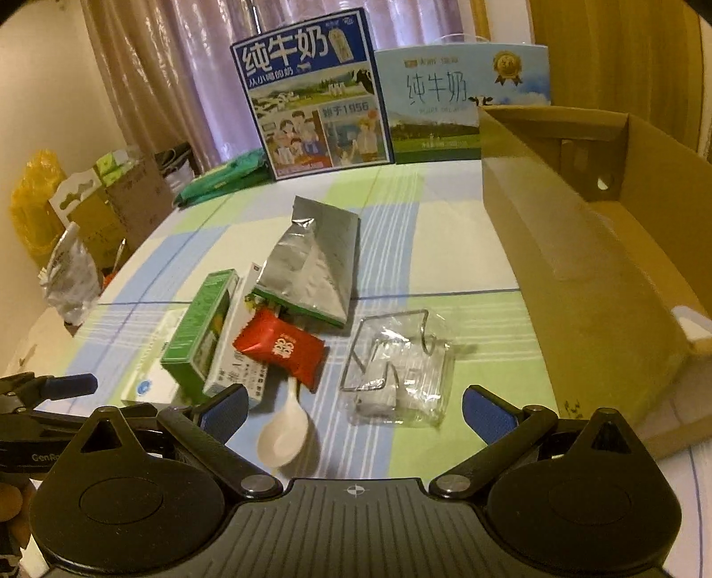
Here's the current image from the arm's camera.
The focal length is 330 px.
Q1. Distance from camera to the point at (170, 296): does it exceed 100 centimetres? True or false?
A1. false

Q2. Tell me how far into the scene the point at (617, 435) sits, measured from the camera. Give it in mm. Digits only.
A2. 62

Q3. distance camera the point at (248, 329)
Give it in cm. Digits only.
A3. 24.8

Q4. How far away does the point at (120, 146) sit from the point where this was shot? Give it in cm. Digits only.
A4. 143.6

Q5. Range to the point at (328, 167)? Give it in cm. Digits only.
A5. 55.2

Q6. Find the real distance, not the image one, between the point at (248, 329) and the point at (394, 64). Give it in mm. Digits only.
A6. 437

